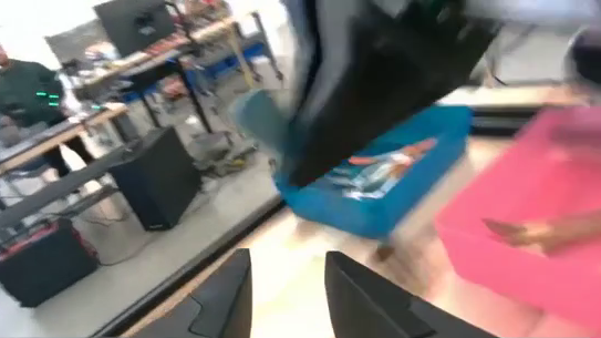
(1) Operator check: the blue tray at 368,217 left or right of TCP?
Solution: right
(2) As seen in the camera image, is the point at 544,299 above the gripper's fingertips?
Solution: no
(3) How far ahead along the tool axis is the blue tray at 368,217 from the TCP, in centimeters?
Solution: 29.7cm
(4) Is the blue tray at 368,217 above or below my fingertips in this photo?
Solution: above
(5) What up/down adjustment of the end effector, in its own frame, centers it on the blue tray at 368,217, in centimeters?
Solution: 10.6cm down
